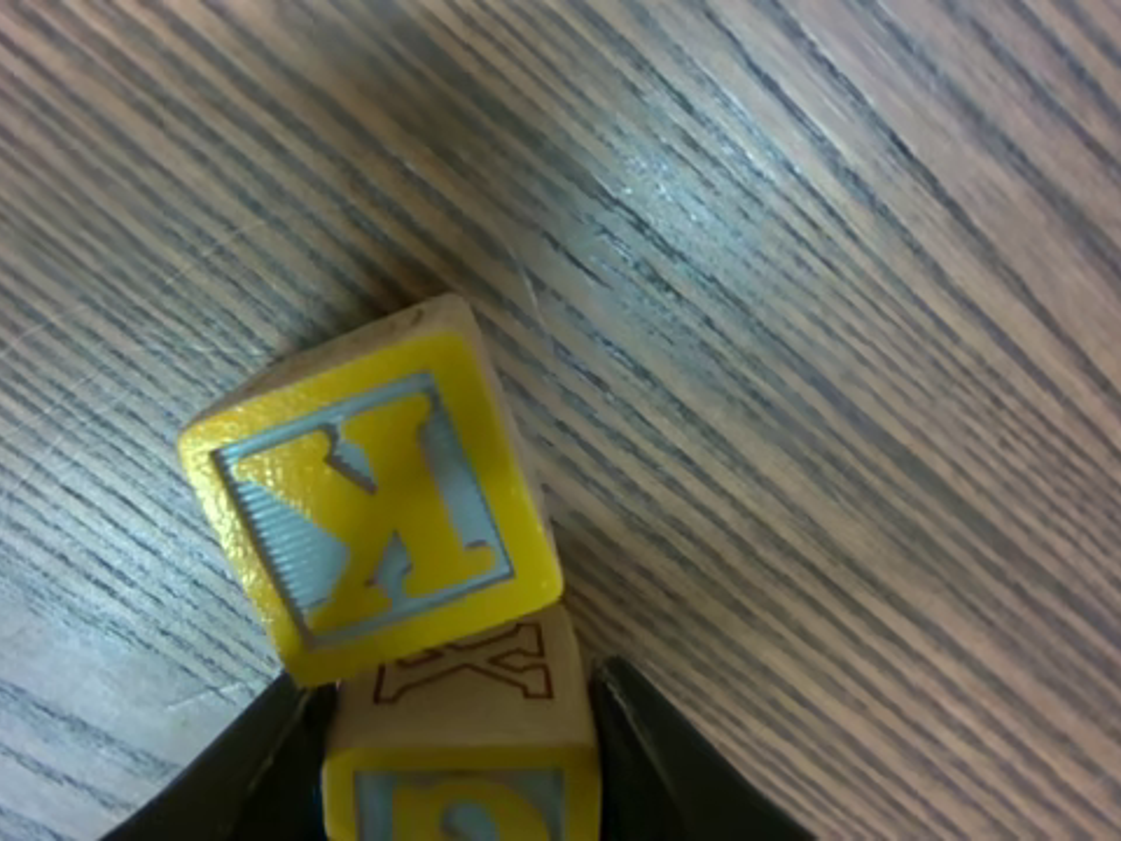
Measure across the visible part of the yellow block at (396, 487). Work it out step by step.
Real size: about 3.0 cm
Opposite edges: (225, 551), (516, 443)
Size in the image = sqrt((516 - 225)^2 + (551 - 443)^2) = 310 px
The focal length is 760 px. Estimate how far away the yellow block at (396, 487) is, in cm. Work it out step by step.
Depth = focal length * real size / size in the image = 760 * 3.0 / 310 = 7.4 cm
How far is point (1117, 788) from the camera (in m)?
0.114
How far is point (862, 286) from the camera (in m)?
0.096
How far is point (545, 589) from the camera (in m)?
0.075
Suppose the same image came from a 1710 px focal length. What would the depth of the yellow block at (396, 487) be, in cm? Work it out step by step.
Depth = focal length * real size / size in the image = 1710 * 3.0 / 310 = 16.5 cm
